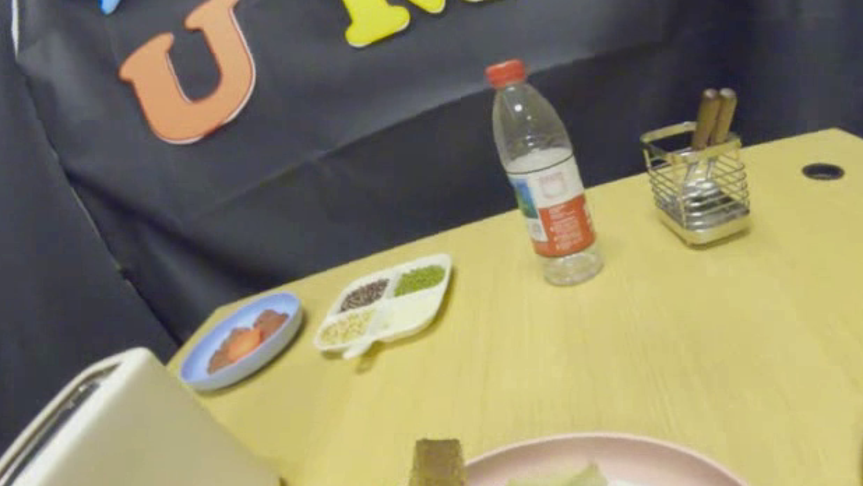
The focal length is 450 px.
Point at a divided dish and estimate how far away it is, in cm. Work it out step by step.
Pixel: (386, 305)
Edges: (318, 333), (452, 280)
Apparent span = sqrt((452 - 318)^2 + (333 - 280)^2) = 144 px
Real span: about 16.6 cm
Distance from the camera = focal length * real span / apparent span = 450 * 16.6 / 144 = 51.9 cm
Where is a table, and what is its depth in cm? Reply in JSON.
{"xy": [774, 316], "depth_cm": 27.2}
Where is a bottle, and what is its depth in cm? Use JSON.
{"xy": [543, 183], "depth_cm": 36.9}
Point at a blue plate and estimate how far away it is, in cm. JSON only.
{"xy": [240, 340], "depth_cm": 54.1}
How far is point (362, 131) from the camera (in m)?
0.723
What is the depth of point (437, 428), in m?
0.311
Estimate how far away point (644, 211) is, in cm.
50.7
